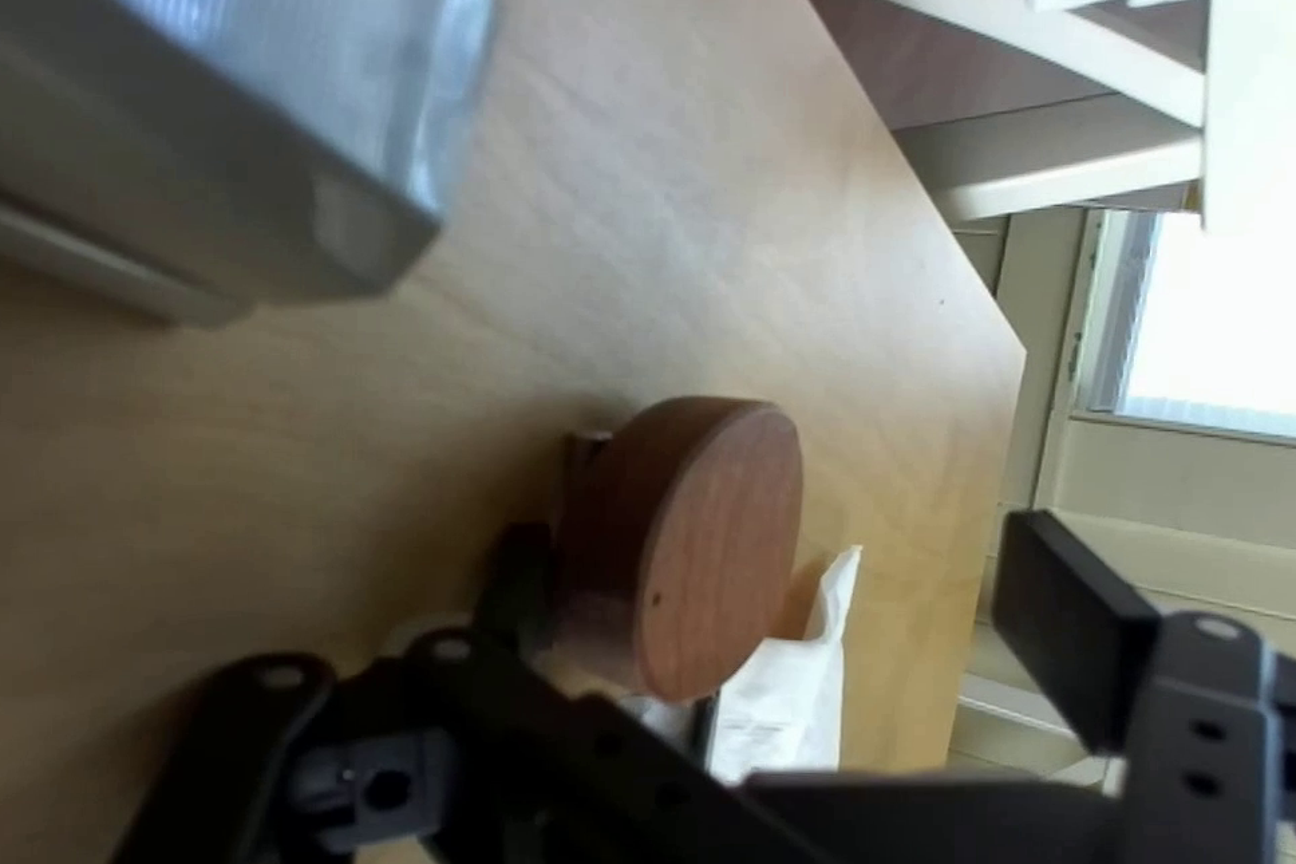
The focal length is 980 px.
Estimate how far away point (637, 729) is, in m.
0.095
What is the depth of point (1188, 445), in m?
1.086
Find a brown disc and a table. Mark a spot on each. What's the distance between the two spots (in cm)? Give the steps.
Brown disc: pixel (719, 556), depth ~ 16.4 cm
Table: pixel (68, 508), depth ~ 9.8 cm
Gap across the image ~ 7.4 cm
Depth gap = 16.4 - 9.8 = 6.6 cm
Distance = sqrt(gap across the image**2 + depth gap**2) = sqrt(7.4**2 + 6.6**2) = 9.9 cm
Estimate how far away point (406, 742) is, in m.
0.113
